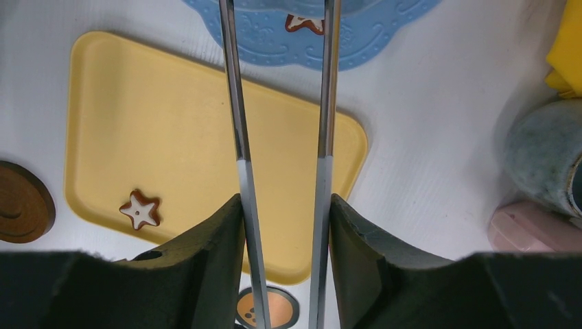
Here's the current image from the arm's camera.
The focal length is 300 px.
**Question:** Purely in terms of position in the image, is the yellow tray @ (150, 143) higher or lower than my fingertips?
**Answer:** higher

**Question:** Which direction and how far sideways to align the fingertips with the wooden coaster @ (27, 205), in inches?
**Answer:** left 12.5 inches

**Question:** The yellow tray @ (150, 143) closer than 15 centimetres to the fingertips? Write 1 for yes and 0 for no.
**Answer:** 0

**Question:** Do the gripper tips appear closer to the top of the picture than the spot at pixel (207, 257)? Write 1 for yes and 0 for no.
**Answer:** 1

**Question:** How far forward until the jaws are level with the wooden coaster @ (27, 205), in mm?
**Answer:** 107 millimetres

